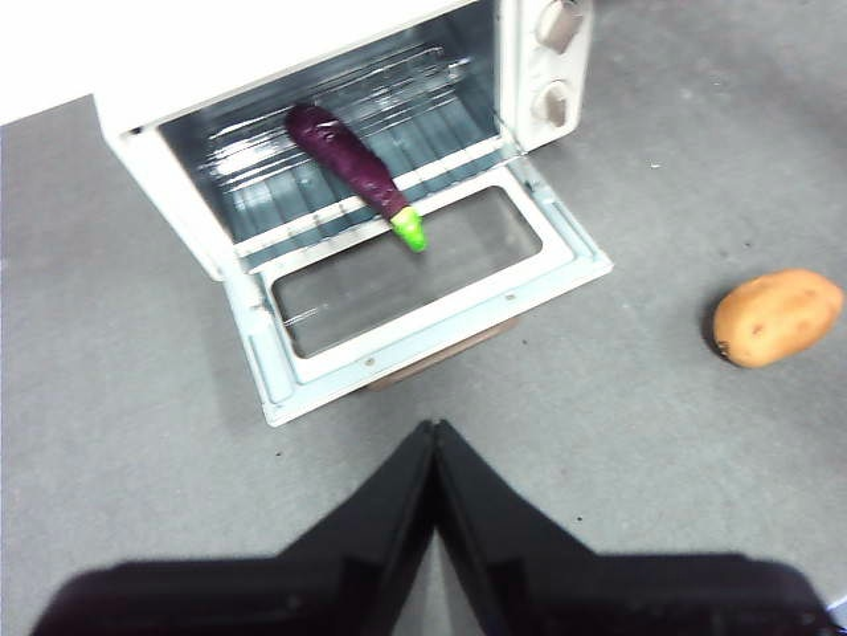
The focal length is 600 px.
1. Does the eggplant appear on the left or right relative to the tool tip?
Left.
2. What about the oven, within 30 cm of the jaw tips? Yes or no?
No.
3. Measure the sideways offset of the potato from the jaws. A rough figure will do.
24 cm right.
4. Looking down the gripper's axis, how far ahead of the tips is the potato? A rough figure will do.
30 cm.
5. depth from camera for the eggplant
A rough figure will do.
46 cm.
